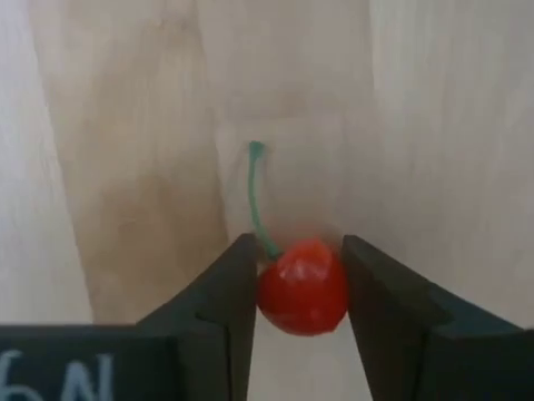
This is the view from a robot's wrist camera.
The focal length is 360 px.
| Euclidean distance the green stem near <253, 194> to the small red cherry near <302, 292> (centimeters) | 3 |
